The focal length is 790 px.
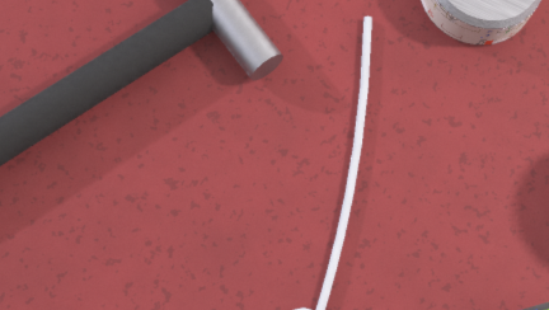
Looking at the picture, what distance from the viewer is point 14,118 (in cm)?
51.1

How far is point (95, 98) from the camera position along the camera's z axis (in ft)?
1.718

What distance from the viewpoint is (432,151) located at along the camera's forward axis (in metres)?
0.536

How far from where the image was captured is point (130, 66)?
525 millimetres

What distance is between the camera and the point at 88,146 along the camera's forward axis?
533 millimetres

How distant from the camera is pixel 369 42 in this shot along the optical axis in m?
0.552

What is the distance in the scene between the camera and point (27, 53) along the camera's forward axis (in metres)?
0.550

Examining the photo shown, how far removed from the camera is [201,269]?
1.677 ft

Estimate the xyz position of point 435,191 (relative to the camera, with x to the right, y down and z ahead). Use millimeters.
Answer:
(109, 24, 528)

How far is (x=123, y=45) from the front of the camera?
528 mm

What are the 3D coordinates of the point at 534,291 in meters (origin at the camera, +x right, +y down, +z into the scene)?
(0.174, 0.091, 0.510)
